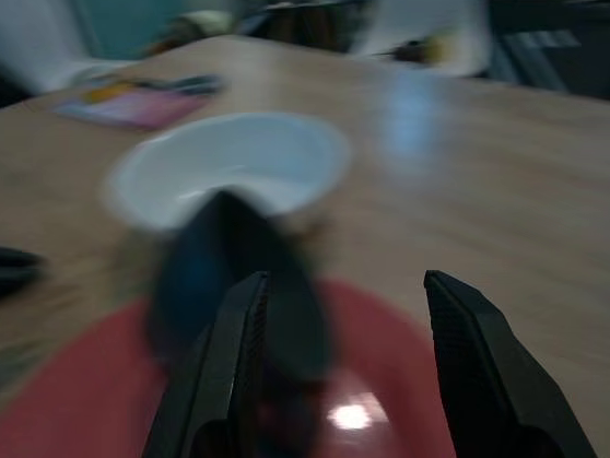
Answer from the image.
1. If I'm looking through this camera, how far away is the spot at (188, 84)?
61.4 centimeters
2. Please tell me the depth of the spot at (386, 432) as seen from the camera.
19.0 centimeters
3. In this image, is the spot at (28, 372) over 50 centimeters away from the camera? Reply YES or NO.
NO
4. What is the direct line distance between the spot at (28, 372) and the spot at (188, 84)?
46.3 centimeters
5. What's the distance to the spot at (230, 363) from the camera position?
7.4 centimeters
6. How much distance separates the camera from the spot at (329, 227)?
31.5 centimeters
